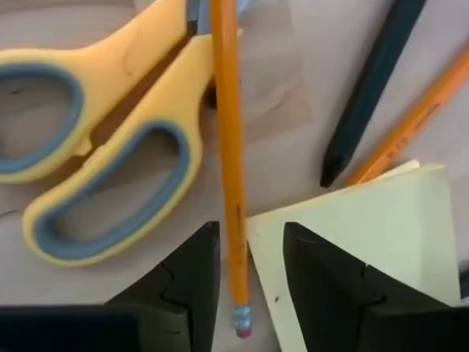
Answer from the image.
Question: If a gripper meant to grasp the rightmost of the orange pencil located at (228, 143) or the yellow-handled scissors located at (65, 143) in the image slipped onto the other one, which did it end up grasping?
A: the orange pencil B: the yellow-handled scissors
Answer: B

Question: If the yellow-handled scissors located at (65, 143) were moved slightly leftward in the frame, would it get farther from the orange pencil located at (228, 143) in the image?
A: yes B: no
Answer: A

